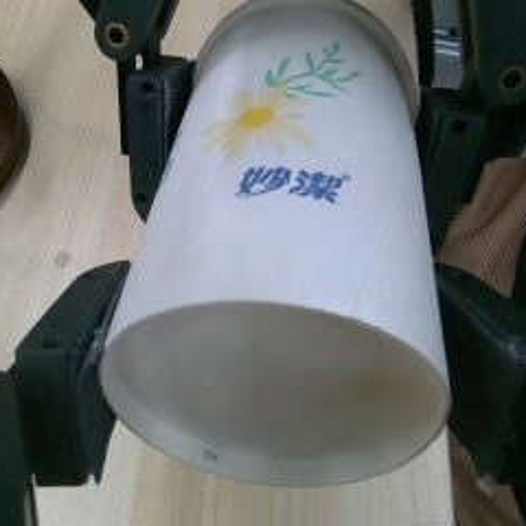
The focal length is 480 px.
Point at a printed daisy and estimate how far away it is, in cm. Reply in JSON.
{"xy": [261, 119], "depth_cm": 7.2}
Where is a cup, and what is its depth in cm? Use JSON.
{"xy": [275, 378], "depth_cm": 6.3}
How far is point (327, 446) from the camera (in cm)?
7.5
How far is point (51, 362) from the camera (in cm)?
6.3
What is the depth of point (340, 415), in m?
0.068
